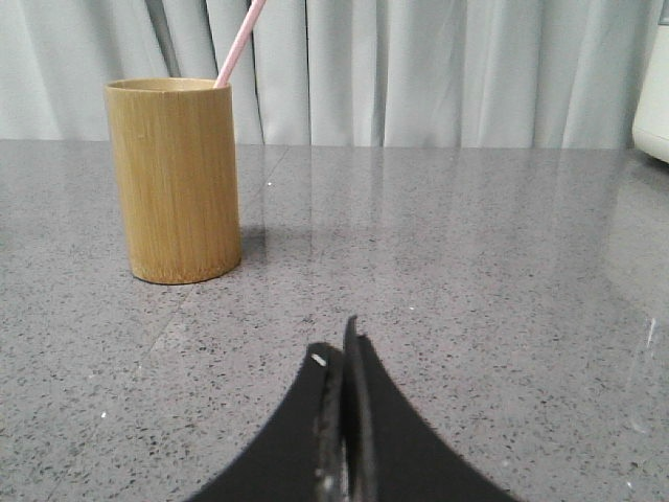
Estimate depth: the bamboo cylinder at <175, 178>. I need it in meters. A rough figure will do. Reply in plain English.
Measured from the camera, the bamboo cylinder at <175, 178> is 0.33 m away.
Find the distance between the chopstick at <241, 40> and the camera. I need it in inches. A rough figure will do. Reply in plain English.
In camera coordinates, the chopstick at <241, 40> has a depth of 14 in.
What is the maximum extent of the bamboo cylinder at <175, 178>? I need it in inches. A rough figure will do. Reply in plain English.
Judging from the image, the bamboo cylinder at <175, 178> is about 6 in long.
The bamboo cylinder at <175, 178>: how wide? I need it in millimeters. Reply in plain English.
Side to side, the width of the bamboo cylinder at <175, 178> is about 77 mm.
